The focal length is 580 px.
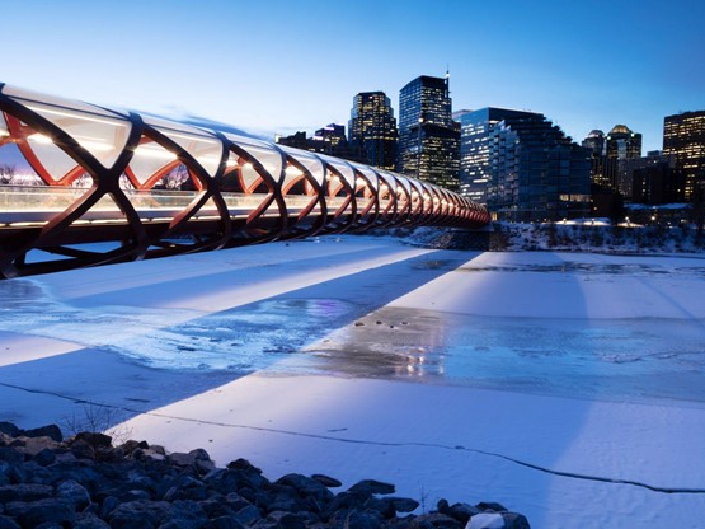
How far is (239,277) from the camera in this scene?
98.5ft

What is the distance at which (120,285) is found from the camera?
25353mm

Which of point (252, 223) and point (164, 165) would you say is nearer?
point (252, 223)

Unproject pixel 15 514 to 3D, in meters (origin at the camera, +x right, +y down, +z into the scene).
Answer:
(-2.75, 2.04, 4.74)

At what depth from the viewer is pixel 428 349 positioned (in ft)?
47.1

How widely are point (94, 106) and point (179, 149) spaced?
1966 millimetres

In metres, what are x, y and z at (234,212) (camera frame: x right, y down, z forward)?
(-3.36, -1.46, 16.44)

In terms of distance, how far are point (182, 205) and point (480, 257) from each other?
123 ft

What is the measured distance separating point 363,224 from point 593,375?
17319 mm

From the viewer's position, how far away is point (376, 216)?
28.6m

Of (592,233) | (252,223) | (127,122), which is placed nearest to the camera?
(127,122)

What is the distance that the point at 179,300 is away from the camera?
2180 centimetres

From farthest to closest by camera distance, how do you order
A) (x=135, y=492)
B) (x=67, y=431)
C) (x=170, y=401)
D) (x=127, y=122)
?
(x=127, y=122), (x=170, y=401), (x=67, y=431), (x=135, y=492)

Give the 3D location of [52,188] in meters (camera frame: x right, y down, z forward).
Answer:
(-5.32, -1.34, 10.29)

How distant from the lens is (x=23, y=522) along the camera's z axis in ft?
15.3

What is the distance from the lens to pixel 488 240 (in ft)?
204

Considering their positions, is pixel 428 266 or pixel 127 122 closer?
pixel 127 122

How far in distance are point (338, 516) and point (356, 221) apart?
21.5 m

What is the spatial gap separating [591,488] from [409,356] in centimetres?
686

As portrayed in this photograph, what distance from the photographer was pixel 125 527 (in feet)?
15.8

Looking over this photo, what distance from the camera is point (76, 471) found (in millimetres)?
6029

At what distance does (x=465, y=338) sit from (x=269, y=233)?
704cm

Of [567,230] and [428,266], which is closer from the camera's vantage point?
[428,266]
